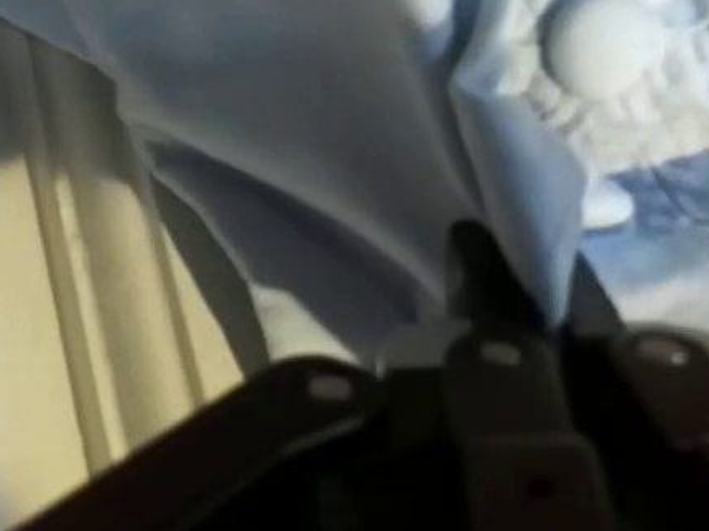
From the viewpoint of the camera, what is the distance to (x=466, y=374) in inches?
4.97

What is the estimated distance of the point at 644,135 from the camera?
164mm

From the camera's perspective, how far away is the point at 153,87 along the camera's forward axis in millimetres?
170

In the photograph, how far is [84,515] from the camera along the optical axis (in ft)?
0.334

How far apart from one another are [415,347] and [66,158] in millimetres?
108

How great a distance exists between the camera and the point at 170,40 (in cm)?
16.7

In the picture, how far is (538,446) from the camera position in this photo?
0.105m

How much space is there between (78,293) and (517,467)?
0.431 ft

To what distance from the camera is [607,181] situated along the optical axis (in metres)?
0.164

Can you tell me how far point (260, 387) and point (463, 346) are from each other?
2.4cm

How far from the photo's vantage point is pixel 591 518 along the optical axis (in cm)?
9.6

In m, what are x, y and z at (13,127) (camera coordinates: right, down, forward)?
(-0.064, -0.026, 0.223)

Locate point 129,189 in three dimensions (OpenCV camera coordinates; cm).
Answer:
(-4.4, -1.5, 23.2)

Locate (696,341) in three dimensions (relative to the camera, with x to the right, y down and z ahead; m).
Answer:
(0.037, 0.008, 0.134)

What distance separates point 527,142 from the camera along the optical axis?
14.8cm

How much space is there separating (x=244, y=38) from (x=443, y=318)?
4.7cm
